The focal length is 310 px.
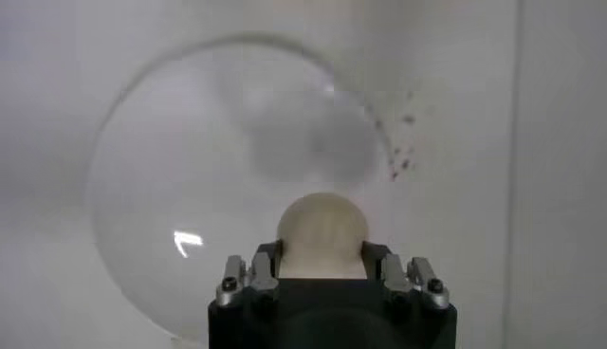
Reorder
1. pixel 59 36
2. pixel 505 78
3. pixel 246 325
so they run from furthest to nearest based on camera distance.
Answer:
pixel 505 78, pixel 59 36, pixel 246 325

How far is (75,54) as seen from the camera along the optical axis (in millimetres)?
314

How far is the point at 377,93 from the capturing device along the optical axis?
14.51 inches

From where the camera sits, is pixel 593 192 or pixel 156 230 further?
pixel 593 192

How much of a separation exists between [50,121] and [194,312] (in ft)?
0.813

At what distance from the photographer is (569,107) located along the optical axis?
1.303 ft

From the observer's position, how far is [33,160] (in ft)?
1.021

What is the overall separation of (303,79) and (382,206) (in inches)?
6.77

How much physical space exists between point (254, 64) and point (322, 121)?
3.80 inches

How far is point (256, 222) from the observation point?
349 millimetres

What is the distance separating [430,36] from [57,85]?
417 mm

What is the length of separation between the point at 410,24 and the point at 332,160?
192mm

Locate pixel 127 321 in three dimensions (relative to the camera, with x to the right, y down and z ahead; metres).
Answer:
(-0.193, 0.156, 0.331)

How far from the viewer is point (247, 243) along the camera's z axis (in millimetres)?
348

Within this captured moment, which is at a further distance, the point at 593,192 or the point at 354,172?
the point at 593,192

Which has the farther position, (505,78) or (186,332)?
(505,78)

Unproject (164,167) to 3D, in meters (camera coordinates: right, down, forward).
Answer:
(-0.151, -0.009, 0.328)

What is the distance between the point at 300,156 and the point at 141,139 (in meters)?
0.167

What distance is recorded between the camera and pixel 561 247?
40.3 cm

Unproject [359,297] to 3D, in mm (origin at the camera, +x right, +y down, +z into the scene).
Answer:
(26, 59, 150)

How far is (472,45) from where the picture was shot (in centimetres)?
38.7

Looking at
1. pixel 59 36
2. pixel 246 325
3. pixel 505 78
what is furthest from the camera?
pixel 505 78

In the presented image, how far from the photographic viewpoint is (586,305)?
412 mm
